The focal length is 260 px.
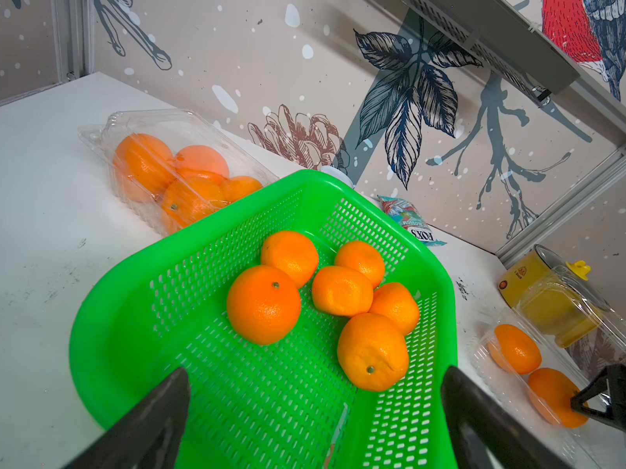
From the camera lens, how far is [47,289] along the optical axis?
0.233 m

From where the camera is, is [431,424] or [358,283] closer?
[431,424]

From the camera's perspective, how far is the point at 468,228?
0.822 m

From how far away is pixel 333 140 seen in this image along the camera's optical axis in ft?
2.110

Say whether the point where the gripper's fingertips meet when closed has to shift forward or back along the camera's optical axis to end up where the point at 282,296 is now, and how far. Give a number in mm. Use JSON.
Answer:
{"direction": "forward", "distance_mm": 166}

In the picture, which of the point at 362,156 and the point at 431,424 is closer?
the point at 431,424

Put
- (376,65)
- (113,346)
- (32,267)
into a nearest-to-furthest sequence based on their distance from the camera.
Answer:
1. (113,346)
2. (32,267)
3. (376,65)

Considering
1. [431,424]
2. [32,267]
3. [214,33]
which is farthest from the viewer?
[214,33]

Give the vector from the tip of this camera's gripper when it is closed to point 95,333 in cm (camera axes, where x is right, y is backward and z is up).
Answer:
(-12.1, -5.2, -0.3)

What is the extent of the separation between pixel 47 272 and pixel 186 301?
0.127 m

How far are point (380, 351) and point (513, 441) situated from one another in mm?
214

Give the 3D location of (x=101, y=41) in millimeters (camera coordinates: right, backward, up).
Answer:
(-407, -500, 348)

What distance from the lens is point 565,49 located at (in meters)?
0.543

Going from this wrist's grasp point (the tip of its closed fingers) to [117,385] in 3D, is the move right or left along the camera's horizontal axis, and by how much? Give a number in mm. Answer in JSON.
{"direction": "left", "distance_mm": 102}

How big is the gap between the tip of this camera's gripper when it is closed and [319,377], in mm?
218

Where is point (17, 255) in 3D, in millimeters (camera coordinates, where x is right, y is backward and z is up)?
(-269, -240, -18)

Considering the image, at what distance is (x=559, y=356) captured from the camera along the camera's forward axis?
57.6 cm

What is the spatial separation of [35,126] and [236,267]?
1.080ft

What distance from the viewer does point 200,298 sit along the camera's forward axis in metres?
0.268

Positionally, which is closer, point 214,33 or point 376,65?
point 214,33

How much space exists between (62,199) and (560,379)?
0.708m

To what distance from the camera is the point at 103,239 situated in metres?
0.288

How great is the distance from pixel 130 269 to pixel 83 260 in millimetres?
134

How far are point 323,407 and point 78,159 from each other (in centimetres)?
41.5

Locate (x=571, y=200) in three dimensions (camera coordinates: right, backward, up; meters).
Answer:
(0.724, -0.737, 0.089)

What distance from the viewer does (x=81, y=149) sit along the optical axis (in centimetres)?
35.7

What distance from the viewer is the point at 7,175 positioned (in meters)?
0.284
